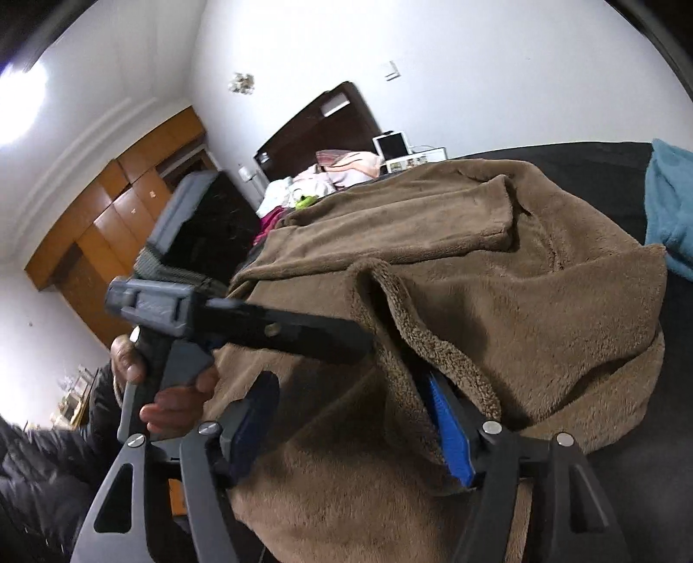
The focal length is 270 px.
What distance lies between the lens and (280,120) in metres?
1.693

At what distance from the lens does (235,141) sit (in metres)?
2.473

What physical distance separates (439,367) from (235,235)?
171mm

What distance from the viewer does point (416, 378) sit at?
115 millimetres

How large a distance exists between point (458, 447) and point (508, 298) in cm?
12.1

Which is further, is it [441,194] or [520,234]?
[441,194]

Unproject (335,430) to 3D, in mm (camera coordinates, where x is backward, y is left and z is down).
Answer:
(-160, 9, 81)

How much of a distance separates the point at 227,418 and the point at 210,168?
15.029 ft

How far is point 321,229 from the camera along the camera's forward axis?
442 millimetres

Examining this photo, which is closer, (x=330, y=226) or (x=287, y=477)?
(x=287, y=477)

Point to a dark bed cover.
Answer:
(584, 165)

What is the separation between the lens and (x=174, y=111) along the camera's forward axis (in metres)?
2.411

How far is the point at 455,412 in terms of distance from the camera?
0.084 m

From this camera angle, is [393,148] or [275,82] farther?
[275,82]

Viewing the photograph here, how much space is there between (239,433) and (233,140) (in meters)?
3.394

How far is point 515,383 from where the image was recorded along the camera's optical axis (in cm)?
12.0

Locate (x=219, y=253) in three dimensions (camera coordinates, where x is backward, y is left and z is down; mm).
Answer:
(-179, 96, -38)

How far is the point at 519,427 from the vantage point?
104 mm
